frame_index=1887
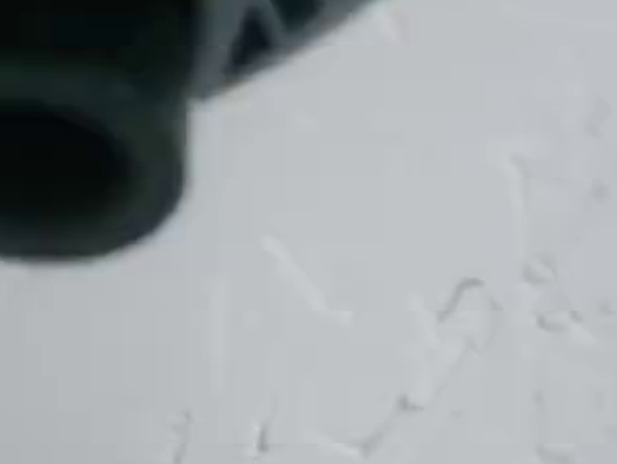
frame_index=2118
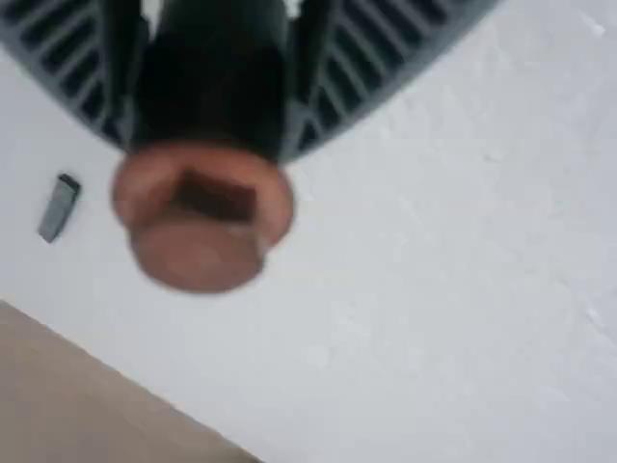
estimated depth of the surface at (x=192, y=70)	2 in.
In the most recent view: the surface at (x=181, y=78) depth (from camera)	2 in.
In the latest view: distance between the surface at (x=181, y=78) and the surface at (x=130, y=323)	8 in.
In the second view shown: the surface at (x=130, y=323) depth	9 in.
